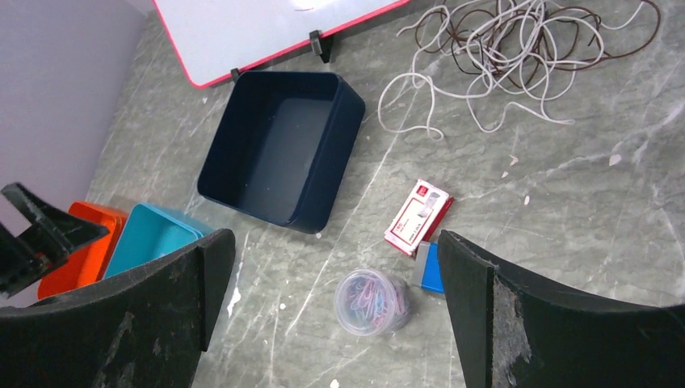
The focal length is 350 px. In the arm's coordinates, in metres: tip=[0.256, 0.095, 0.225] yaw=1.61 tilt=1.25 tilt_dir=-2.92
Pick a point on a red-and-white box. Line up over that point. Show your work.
Red-and-white box: at (426, 205)
Going straight down, the gripper lands at: (455, 278)
Error right in the picture ≈ -0.017 m
Error up in the picture ≈ 0.069 m
Picture right, in the arm's axes = (cos(yaw), sin(yaw)) = (cos(1.61), sin(1.61)) = (-0.039, 0.999)
Picture up, in the arm's axes = (-sin(yaw), cos(yaw)) = (-0.999, -0.039)
Move = error right · picture right + error up · picture up = -0.017 · (-0.039, 0.999) + 0.069 · (-0.999, -0.039) = (-0.068, -0.020) m
New position = tip + move = (0.256, 0.095) + (-0.068, -0.020) = (0.188, 0.075) m
Distance to move = √((-0.068)² + (-0.020)²) = 0.071 m
Lined up to begin with (within 0.02 m)? 0.071 ≥ 0.02, so no
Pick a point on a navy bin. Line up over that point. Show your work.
Navy bin: at (293, 113)
Going straight down, the gripper lands at: (455, 278)
Error right in the picture ≈ -0.200 m
Error up in the picture ≈ 0.235 m
Picture right, in the arm's axes = (cos(yaw), sin(yaw)) = (cos(1.61), sin(1.61)) = (-0.039, 0.999)
Picture up, in the arm's axes = (-sin(yaw), cos(yaw)) = (-0.999, -0.039)
Move = error right · picture right + error up · picture up = -0.200 · (-0.039, 0.999) + 0.235 · (-0.999, -0.039) = (-0.227, -0.209) m
New position = tip + move = (0.256, 0.095) + (-0.227, -0.209) = (0.029, -0.114) m
Distance to move = √((-0.227)² + (-0.209)²) = 0.309 m
Lined up to begin with (within 0.02 m)? 0.309 ≥ 0.02, so no
